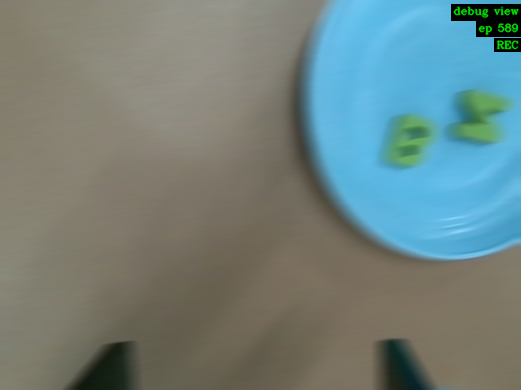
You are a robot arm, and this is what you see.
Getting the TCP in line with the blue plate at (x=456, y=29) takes 11.9 cm right and 15.0 cm up.
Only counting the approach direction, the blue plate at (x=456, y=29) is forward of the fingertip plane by 11.3 cm.
